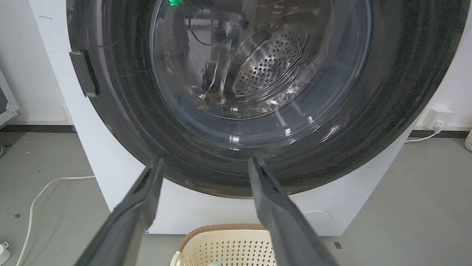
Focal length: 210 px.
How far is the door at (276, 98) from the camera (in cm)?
29.0
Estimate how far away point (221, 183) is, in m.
0.39
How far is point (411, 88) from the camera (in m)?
0.27
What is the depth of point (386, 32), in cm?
25.3
